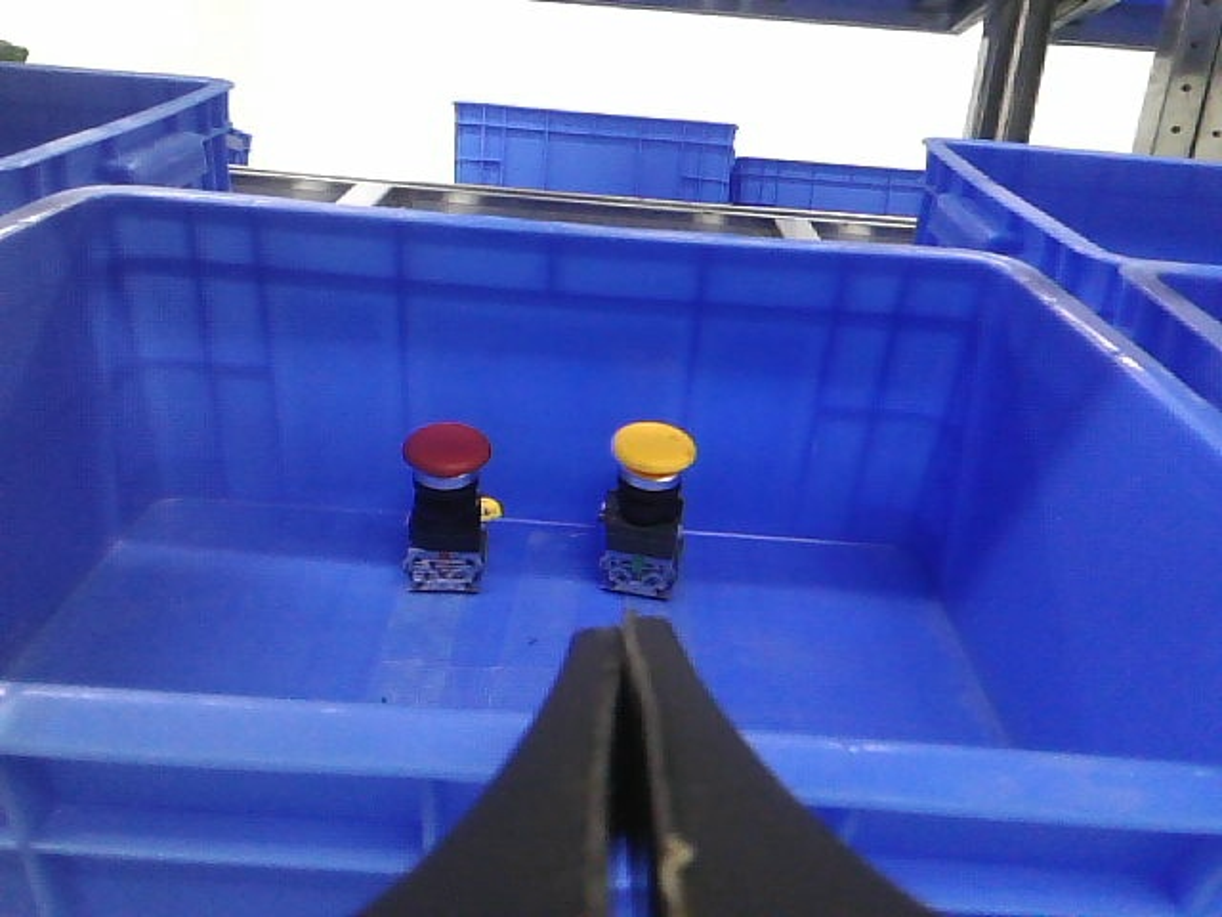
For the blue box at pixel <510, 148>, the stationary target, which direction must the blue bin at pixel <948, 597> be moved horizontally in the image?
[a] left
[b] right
a
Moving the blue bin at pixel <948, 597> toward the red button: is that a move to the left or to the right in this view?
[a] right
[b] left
b
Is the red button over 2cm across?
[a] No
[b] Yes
b
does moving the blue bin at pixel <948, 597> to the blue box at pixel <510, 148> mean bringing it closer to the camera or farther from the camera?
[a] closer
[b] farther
b
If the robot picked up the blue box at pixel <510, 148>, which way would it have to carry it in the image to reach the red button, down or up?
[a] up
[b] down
b
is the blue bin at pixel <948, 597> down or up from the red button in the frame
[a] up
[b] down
b
